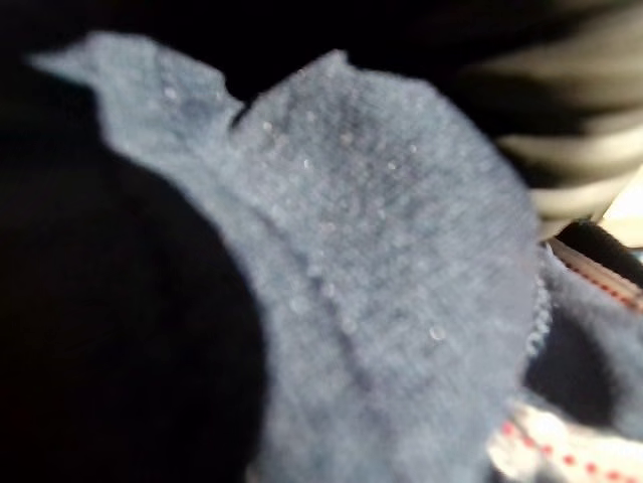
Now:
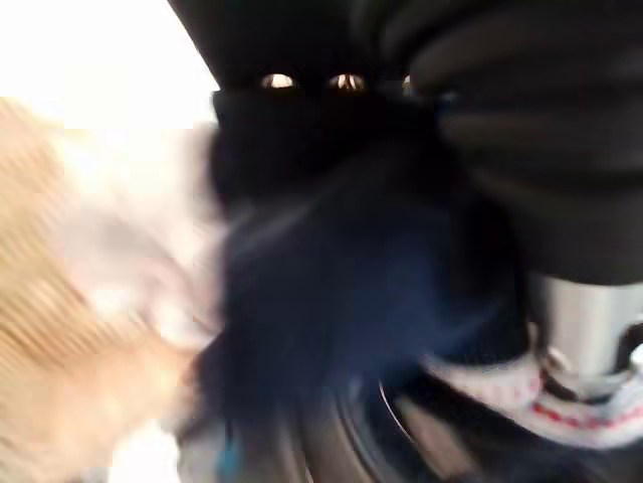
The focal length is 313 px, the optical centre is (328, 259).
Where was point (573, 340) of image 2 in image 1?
out of view
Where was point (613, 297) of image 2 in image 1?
out of view
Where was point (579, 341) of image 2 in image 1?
out of view
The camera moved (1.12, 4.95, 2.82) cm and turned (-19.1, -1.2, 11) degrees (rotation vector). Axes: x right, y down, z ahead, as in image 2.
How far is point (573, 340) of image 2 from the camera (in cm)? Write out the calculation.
Match in image 1: out of view, so can't triangulate
Estimated depth ≈ 7.9 cm
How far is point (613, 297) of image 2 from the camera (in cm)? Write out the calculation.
Match in image 1: out of view, so can't triangulate
Estimated depth ≈ 6.8 cm
